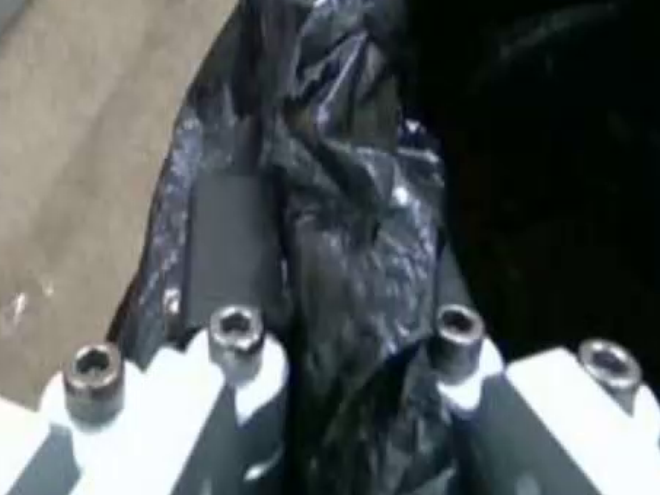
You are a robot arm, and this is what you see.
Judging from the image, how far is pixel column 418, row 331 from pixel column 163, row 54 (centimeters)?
75.7 cm
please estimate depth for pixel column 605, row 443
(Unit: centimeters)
8.0 cm
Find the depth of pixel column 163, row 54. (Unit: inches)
31.7 in
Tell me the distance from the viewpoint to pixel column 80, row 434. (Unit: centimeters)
8.5 cm
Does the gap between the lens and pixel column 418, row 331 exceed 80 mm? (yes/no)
Yes
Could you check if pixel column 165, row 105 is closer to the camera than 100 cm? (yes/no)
Yes
